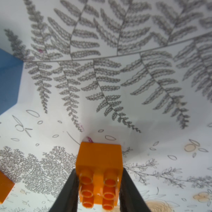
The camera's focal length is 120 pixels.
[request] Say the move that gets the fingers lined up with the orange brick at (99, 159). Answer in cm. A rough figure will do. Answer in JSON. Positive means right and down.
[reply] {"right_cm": 0, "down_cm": -2}
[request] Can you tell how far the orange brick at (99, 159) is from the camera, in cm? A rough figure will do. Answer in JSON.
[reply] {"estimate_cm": 8}
